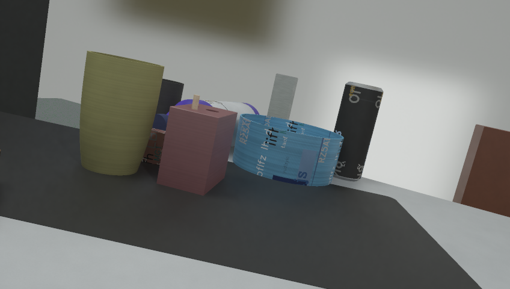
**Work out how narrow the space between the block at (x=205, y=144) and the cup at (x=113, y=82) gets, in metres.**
0.020

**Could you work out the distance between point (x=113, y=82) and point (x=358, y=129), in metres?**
0.335

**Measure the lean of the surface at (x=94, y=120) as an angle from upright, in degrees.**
4

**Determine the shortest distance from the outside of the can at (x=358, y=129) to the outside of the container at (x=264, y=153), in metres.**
0.004

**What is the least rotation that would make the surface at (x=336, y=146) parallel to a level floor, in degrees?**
88

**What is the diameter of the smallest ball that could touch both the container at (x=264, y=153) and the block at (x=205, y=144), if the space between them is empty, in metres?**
0.056

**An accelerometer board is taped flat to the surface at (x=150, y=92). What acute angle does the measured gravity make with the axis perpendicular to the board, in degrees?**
89

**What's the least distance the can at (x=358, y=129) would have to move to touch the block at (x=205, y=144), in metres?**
0.190

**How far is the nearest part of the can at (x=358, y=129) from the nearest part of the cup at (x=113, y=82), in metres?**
0.271

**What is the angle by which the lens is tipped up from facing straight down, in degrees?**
80

